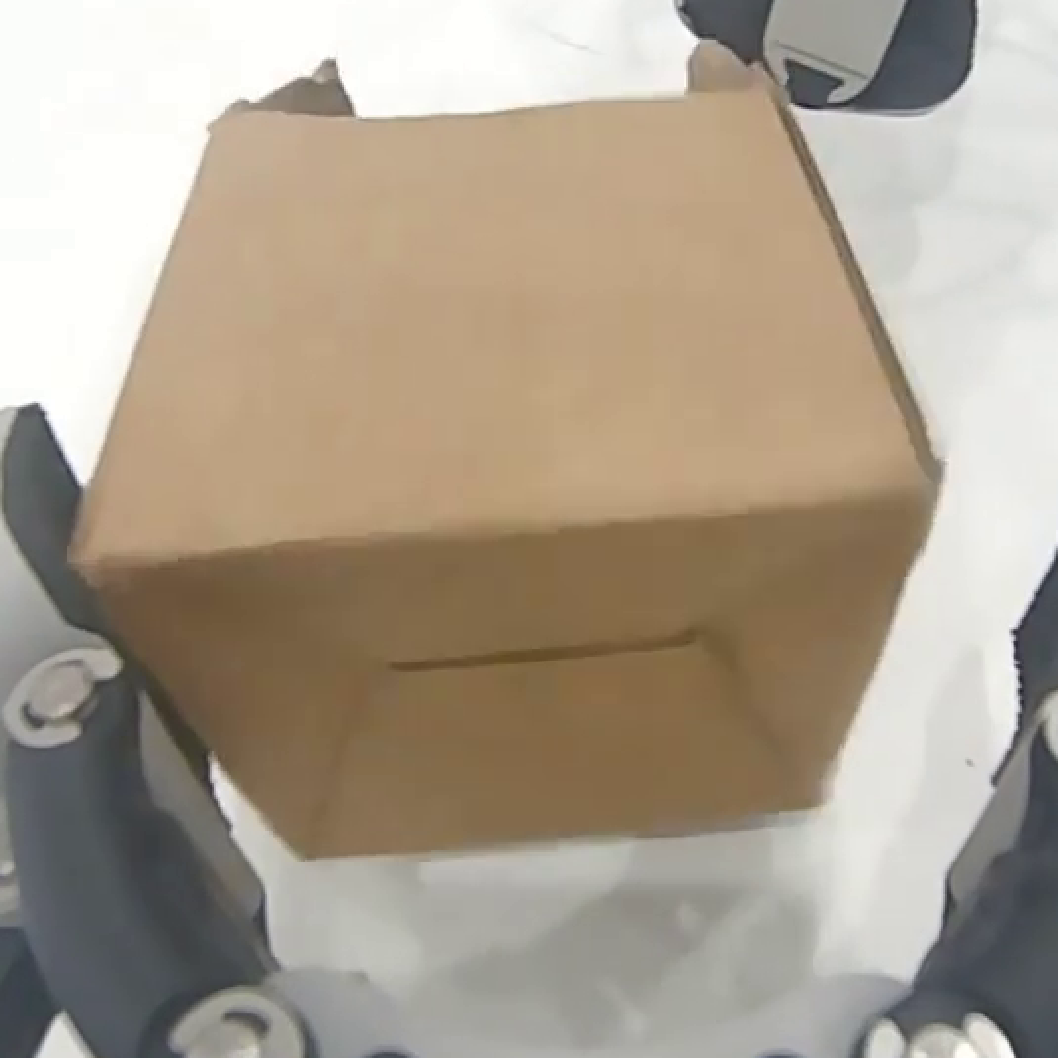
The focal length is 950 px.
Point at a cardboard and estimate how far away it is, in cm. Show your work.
Location: (517, 481)
Edge pixels: (96, 468), (929, 442)
Span in the image = √((929 - 96)² + (468 - 442)²) = 833 px
Actual span ≈ 7.6 cm
Depth = focal length × actual span / span in the image = 950 × 7.6 / 833 = 8.7 cm
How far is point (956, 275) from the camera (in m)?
0.230
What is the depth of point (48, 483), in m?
0.097
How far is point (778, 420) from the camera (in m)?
0.088
